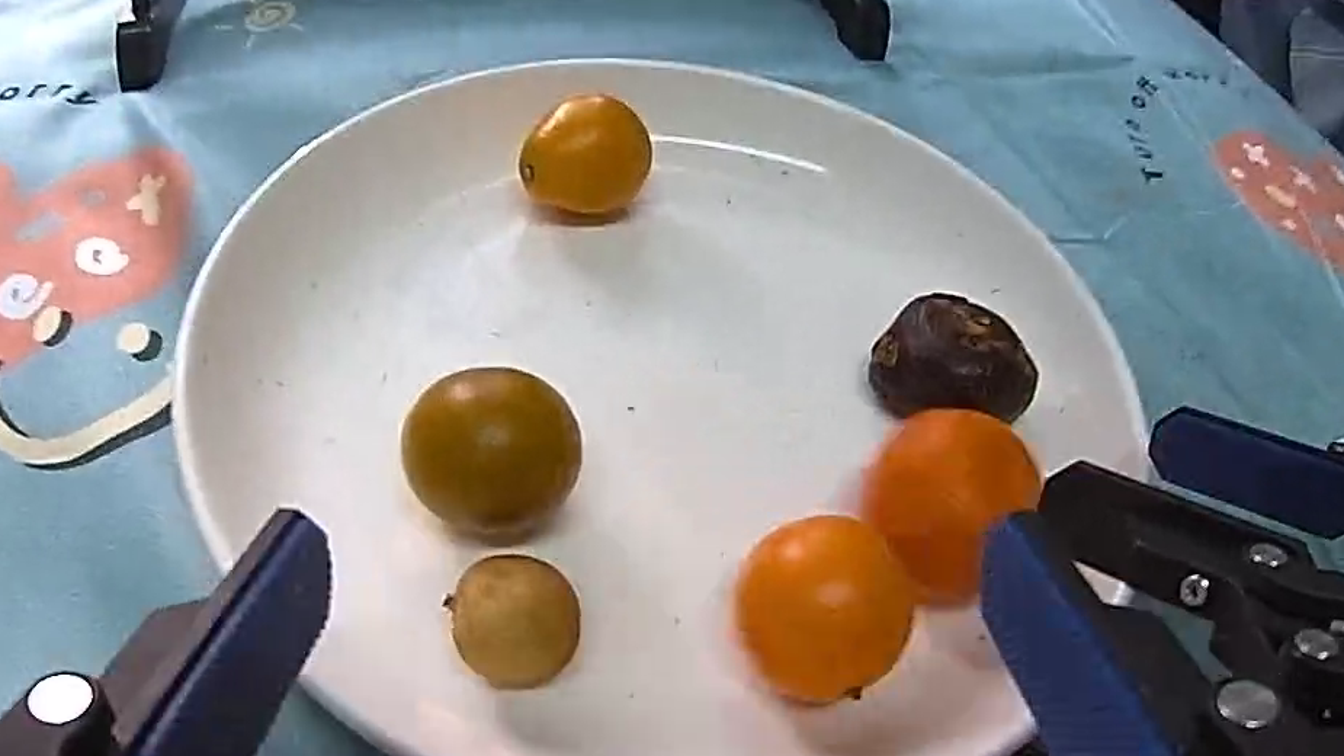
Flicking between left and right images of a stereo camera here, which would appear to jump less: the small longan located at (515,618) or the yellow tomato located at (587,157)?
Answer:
the yellow tomato
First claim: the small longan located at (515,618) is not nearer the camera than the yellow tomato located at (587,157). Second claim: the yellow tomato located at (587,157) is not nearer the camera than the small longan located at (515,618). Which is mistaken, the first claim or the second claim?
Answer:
the first claim
